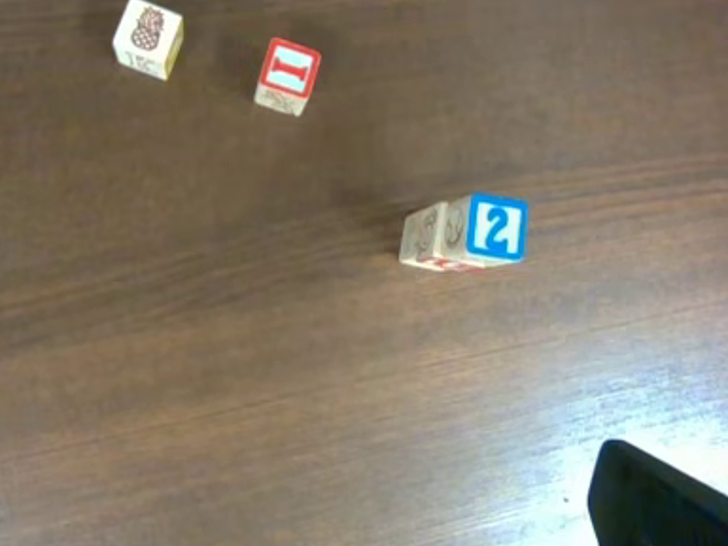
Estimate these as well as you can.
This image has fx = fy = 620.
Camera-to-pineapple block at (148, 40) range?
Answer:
34.0 cm
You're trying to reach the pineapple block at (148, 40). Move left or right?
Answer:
Left
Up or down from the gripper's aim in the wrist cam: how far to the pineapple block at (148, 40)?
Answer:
Up: 3.3 cm
